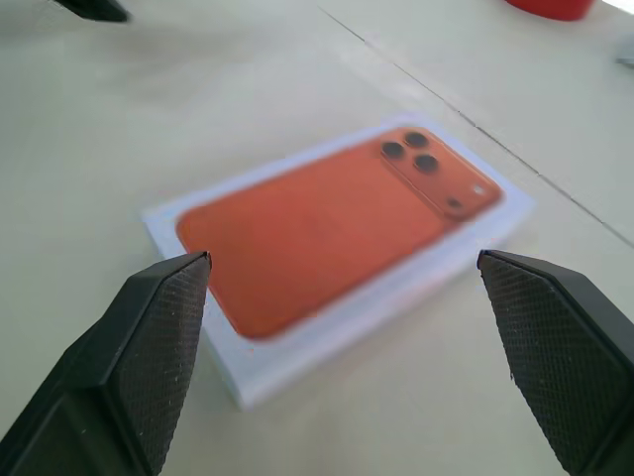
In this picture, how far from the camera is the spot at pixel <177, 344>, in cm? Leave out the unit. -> 7.8
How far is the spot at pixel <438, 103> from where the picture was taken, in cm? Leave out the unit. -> 33.9
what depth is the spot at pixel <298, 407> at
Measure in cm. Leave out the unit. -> 15.8
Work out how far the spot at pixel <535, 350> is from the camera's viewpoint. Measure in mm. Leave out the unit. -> 77
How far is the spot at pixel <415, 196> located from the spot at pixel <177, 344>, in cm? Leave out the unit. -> 16.2
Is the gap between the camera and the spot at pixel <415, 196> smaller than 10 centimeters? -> No.
